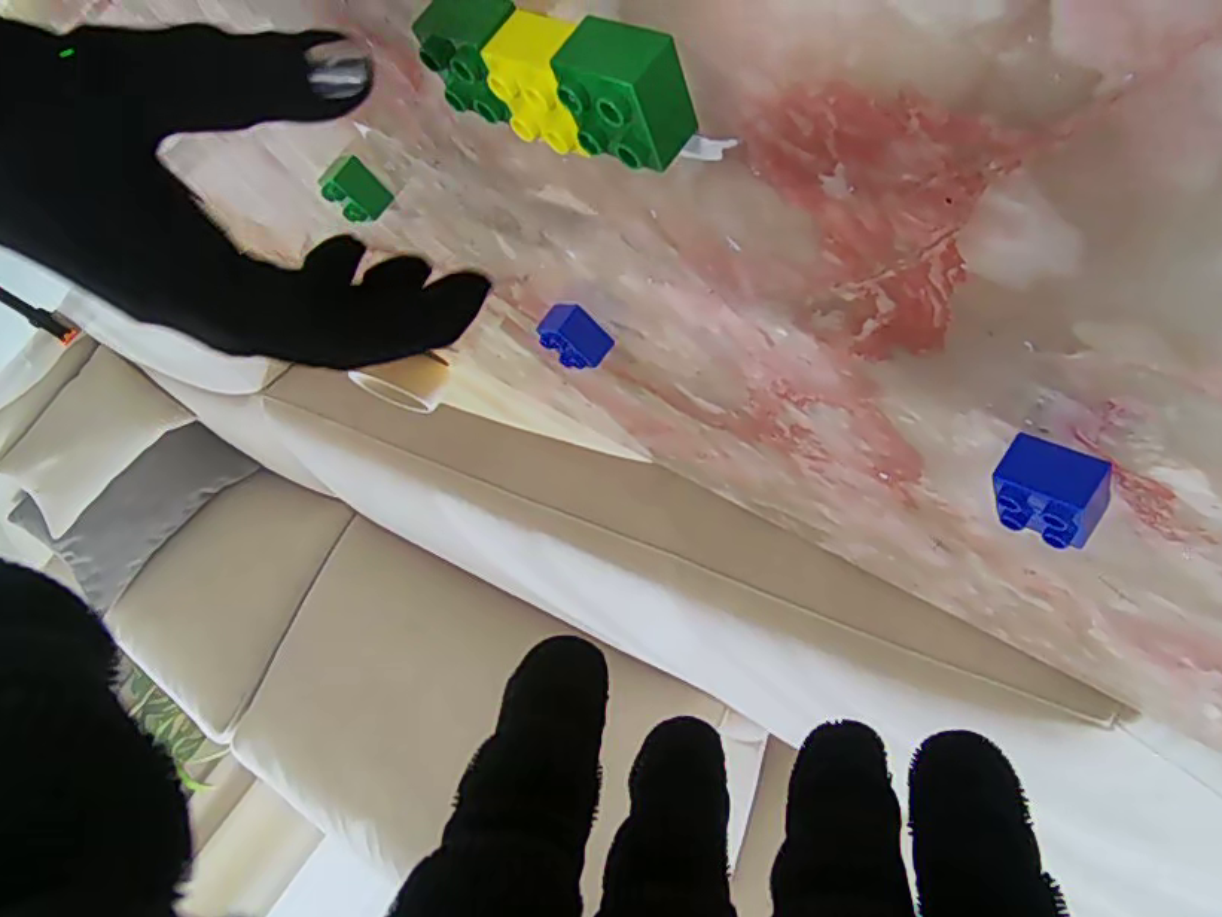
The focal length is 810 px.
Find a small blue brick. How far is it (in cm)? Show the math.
Position in the image: (1051, 478)
Edge pixels: (1037, 529), (1065, 447)
Size in pixels = √((1065 − 1037)² + (529 − 447)²) = 87 px
Physical size ≈ 2.9 cm
Depth = focal length × physical size / size in pixels = 810 × 2.9 / 87 = 27.0 cm
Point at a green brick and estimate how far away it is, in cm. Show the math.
Position in the image: (615, 64)
Edge pixels: (569, 110), (683, 77)
Size in pixels = √((683 − 569)² + (110 − 77)²) = 119 px
Physical size ≈ 3.5 cm
Depth = focal length × physical size / size in pixels = 810 × 3.5 / 119 = 23.8 cm
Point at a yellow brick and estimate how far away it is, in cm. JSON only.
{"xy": [521, 49], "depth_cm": 23.8}
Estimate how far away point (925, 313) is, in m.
0.252
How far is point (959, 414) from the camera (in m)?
0.291
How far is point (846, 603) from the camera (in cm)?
51.3
